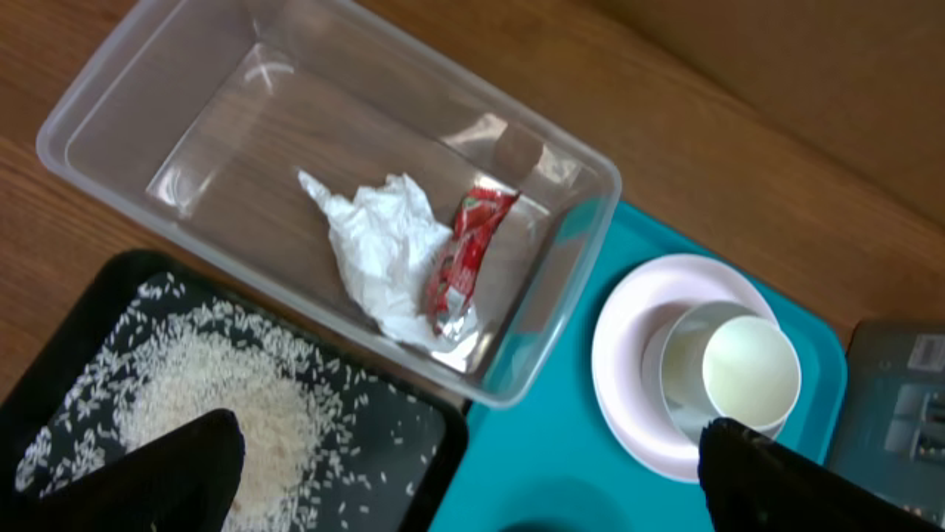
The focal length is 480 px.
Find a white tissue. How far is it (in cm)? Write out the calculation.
Pixel: (389, 237)
Edge pixels: (342, 275), (449, 229)
Size in pixels = sqrt((449 - 342)^2 + (275 - 229)^2) = 116 px
Real size ≈ 9.0 cm
Depth = focal length * real size / size in pixels = 480 * 9.0 / 116 = 37.2 cm
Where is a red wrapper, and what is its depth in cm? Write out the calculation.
Pixel: (488, 204)
Edge pixels: (443, 250), (479, 265)
Size in pixels = sqrt((479 - 443)^2 + (265 - 250)^2) = 39 px
Real size ≈ 3.1 cm
Depth = focal length * real size / size in pixels = 480 * 3.1 / 39 = 38.2 cm
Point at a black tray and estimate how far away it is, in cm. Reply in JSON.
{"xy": [31, 407], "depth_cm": 31.5}
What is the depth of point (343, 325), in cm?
28.8
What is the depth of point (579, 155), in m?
0.329
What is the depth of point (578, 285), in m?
0.315
